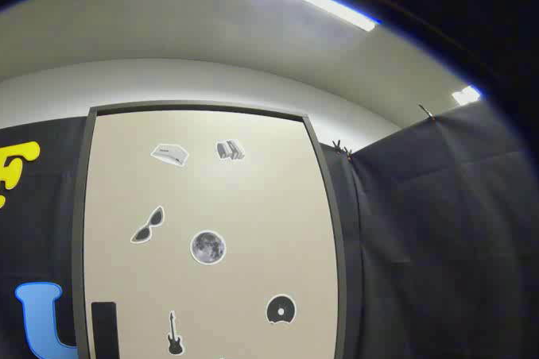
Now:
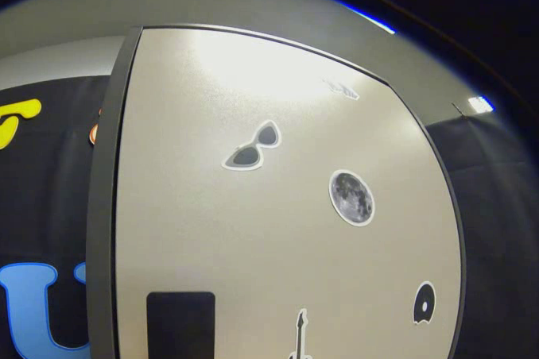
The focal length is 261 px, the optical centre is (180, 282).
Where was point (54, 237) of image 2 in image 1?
[57, 263]
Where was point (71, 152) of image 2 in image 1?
[66, 194]
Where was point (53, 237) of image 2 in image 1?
[57, 263]
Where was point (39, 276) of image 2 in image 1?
[48, 293]
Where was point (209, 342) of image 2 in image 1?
[117, 328]
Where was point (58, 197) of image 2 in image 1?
[60, 231]
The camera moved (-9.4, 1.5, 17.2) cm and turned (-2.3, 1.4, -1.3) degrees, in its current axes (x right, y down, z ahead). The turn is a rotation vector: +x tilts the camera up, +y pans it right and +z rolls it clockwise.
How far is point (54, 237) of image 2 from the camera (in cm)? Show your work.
Match in image 1: (57, 263)
Lens distortion: too large to triangulate
Depth by eye ~ 56.0 cm
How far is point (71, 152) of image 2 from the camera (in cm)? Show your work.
Match in image 1: (66, 194)
Lens distortion: too large to triangulate
Depth by eye ~ 56.0 cm
